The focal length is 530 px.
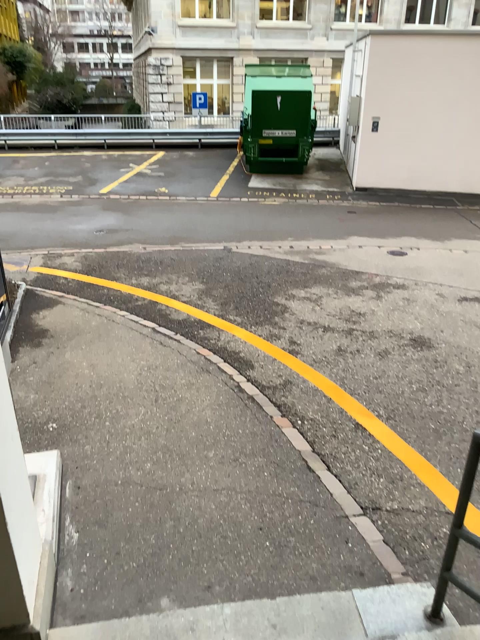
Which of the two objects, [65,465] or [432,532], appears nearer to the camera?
[432,532]

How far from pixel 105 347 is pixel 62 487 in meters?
1.87

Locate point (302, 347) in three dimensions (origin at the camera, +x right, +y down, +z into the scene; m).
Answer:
(0.59, 0.32, 4.91)

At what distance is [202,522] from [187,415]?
41.6 inches

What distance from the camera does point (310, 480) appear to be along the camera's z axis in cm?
322

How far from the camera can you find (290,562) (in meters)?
2.64

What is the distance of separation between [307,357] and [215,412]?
1202mm

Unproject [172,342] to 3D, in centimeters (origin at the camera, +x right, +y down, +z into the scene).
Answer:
(-62, 27, 492)

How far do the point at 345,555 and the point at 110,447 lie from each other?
5.30 feet

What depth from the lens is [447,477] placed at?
3.30 m

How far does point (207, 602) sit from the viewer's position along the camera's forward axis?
2.43 m

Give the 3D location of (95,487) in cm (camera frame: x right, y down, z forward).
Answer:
(-84, 102, 311)

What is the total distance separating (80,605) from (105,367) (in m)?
2.26

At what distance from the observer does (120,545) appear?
8.96 ft

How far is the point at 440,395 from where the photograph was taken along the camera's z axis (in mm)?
4188

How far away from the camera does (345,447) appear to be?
3555 millimetres

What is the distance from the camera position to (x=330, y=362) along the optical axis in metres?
4.67

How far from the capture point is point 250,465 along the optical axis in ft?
11.0

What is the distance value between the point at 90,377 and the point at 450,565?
9.89 feet
